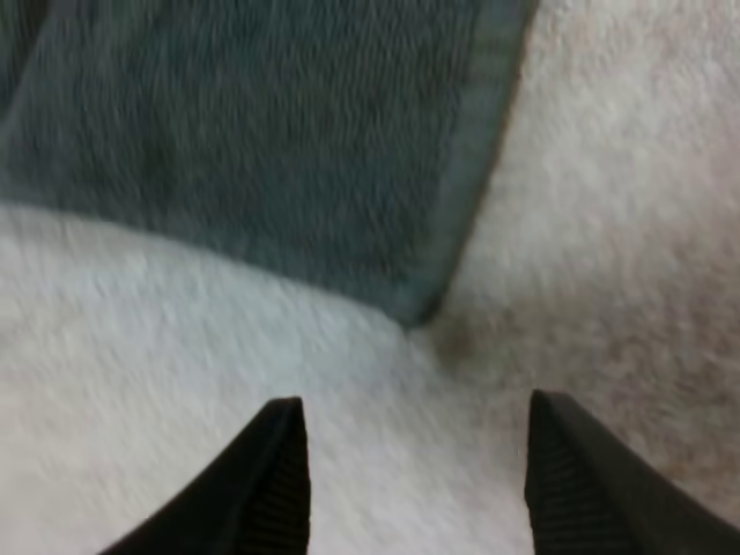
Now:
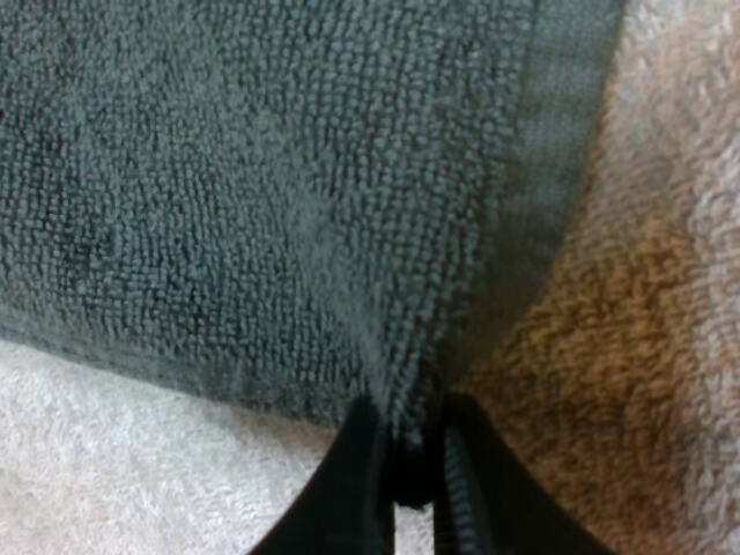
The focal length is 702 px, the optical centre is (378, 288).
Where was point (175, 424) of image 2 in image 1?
[241, 299]
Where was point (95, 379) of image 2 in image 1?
[183, 266]
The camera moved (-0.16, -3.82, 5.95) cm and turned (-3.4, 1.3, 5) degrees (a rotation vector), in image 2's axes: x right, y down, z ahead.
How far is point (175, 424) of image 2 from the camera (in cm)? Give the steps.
In image 1: (241, 299)
Lens distortion: small
Without the rotation = (241, 299) rotated by (3.4, -1.3, -5) degrees = (224, 270)
Parallax in y = 270 - 424 = -154 px
Pixels from centre = 270 - 288 = -18 px
Depth = (focal length × move down - pixels from centre × move ahead) / parallax = (702 × (-3.82) - (-18) × 5.95) / (-154) = (-2681.64 - (-107.1)) / (-154) = -2574.54 / (-154) = 16.7 cm
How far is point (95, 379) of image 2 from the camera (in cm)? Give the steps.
In image 1: (183, 266)
Lens distortion: small
Without the rotation = (183, 266) rotated by (3.4, -1.3, -5) degrees = (162, 242)
Parallax in y = 242 - 379 = -137 px
Pixels from centre = 242 - 288 = -46 px
Depth = (focal length × move down - pixels from centre × move ahead) / parallax = (702 × (-3.82) - (-46) × 5.95) / (-137) = (-2681.64 - (-273.7)) / (-137) = -2407.94 / (-137) = 17.6 cm
